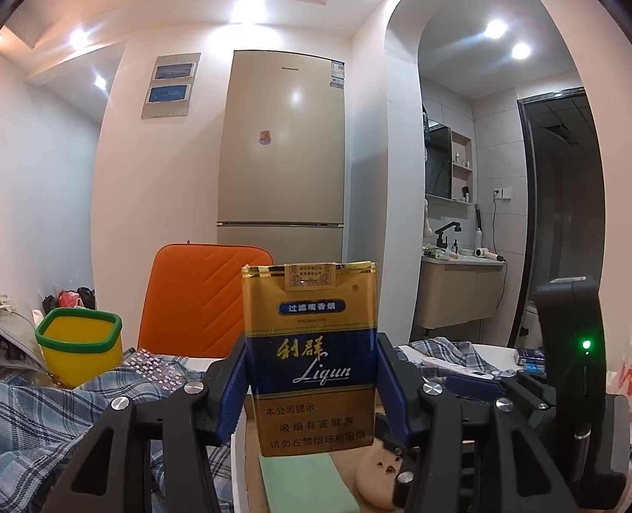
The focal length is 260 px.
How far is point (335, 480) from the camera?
6.63 inches

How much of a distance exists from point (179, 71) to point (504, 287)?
2.784 meters

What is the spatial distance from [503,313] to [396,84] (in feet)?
5.860

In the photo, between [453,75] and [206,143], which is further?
[453,75]

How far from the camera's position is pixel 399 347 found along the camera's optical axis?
478 millimetres

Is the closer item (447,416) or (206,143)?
(447,416)

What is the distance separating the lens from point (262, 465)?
0.183 meters

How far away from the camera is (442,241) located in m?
1.789

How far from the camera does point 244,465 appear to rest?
7.28 inches

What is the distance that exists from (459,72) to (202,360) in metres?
2.448

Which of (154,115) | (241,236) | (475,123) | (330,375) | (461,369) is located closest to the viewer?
(330,375)

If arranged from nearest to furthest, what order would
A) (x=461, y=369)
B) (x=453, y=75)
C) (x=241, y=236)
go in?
(x=461, y=369) → (x=241, y=236) → (x=453, y=75)

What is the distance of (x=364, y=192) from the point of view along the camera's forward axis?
4.816 ft

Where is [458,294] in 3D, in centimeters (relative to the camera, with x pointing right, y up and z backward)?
(87.7, -22.3, -141.9)

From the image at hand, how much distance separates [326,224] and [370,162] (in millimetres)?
558

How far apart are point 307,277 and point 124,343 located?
1.850m

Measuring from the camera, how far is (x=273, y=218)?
1.012 metres

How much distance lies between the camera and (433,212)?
1.813 metres

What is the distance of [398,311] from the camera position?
1.322 m

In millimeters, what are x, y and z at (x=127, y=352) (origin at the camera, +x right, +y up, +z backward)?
(-304, -151, -320)

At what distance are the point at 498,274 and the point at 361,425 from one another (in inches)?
75.23

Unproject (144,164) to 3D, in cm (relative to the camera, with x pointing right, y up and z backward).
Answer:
(-101.2, 56.3, -124.8)

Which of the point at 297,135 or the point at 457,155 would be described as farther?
the point at 457,155
